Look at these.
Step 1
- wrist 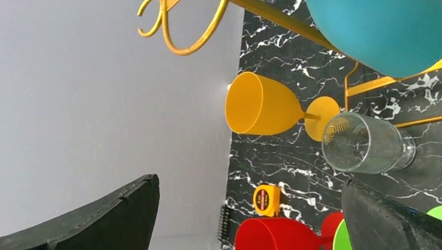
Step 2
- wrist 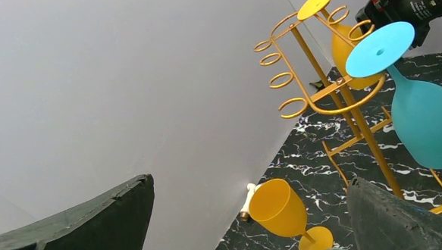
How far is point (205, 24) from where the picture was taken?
0.779 metres
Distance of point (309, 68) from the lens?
0.965 metres
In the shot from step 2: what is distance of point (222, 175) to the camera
0.814 metres
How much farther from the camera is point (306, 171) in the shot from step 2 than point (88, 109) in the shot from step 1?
0.164 metres
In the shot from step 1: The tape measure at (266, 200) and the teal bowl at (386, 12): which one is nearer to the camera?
the teal bowl
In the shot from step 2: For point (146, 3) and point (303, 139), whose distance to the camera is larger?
point (303, 139)
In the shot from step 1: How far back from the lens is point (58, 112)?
0.578 metres
